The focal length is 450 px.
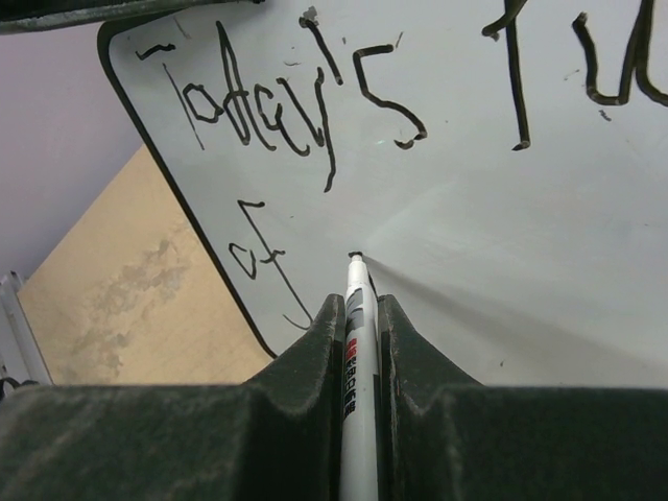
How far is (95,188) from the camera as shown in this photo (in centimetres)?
60.6

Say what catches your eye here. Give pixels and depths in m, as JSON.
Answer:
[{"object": "whiteboard", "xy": [564, 271], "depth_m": 0.153}, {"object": "marker", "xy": [357, 407], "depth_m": 0.098}]

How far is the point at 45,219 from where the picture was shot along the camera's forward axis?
1.934 feet

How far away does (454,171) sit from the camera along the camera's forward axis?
153 millimetres

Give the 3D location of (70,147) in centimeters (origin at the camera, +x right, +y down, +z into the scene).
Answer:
(-31.6, -12.4, 56.9)

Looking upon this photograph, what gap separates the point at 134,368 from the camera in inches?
15.95

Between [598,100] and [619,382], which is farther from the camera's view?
[619,382]

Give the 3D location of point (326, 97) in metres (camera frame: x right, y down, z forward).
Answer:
(-0.003, -0.054, 0.162)

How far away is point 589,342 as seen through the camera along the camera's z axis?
0.544 feet

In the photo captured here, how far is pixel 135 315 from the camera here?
44.0cm

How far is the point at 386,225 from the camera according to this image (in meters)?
0.183

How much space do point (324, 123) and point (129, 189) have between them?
1.487ft

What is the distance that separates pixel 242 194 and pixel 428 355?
0.455 ft

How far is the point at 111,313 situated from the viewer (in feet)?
1.510

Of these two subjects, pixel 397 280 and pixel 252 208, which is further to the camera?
pixel 252 208

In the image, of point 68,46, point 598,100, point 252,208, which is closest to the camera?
point 598,100

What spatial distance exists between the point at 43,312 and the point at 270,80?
482 mm

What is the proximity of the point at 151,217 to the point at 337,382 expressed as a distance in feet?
1.459
